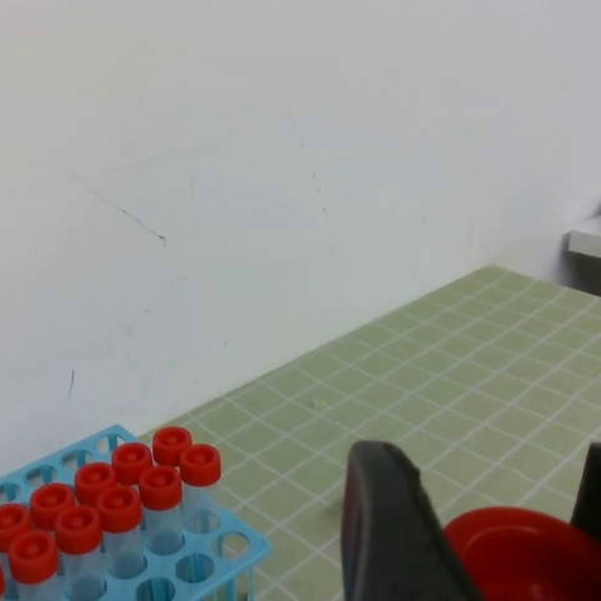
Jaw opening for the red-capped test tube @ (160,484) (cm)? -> Around 2.4 centimeters across.
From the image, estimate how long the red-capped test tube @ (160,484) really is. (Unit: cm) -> That's around 6.3 centimeters.
